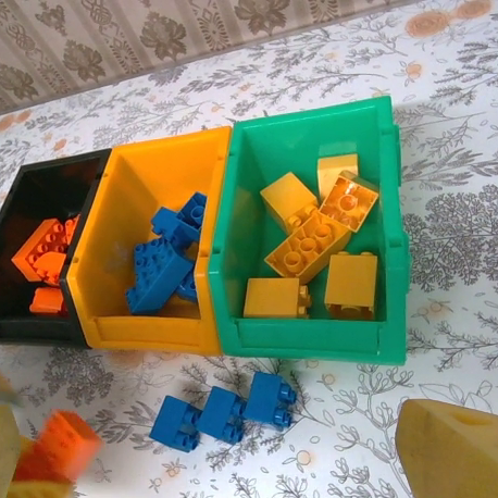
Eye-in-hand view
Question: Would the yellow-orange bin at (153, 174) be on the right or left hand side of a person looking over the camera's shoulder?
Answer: Left.

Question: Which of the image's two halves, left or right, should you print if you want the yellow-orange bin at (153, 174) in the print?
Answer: Left.

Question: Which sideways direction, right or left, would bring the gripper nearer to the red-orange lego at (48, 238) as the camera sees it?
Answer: Left.

